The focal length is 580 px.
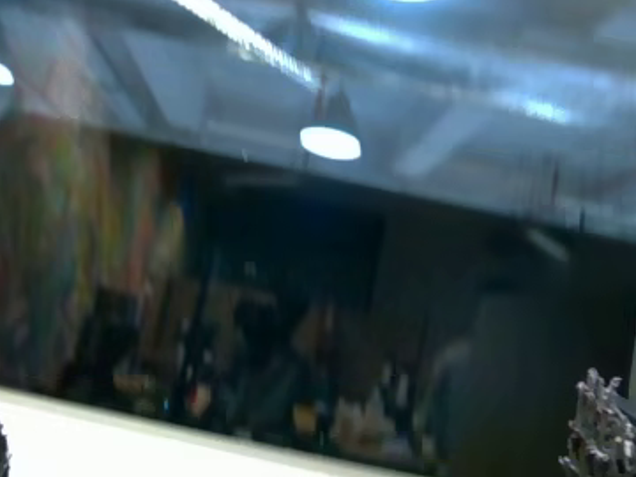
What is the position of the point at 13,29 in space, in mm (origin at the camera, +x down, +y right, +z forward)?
(-360, -524, 944)

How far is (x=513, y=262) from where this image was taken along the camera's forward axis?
962 mm

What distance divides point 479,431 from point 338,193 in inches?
17.46

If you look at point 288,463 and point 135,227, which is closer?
point 288,463

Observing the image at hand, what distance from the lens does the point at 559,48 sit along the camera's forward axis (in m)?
1.00

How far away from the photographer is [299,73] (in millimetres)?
991

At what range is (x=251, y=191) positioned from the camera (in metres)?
0.96

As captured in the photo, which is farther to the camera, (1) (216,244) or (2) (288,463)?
(1) (216,244)

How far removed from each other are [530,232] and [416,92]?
0.991ft

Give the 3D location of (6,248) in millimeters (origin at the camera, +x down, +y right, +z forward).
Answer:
(16, -517, 912)

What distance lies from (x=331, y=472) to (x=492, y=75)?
70.3 centimetres

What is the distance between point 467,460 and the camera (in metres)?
0.92

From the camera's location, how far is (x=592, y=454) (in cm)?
8.6

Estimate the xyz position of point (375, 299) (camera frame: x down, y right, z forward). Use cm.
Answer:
(10.0, 9.2, 94.8)

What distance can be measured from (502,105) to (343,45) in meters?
0.29

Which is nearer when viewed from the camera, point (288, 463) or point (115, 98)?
point (288, 463)

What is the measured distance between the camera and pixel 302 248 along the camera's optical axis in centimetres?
95.6

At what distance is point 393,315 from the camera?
0.95 m

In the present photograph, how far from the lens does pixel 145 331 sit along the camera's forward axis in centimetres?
91.9

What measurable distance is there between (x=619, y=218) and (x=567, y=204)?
0.274ft

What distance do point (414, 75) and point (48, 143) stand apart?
24.95 inches
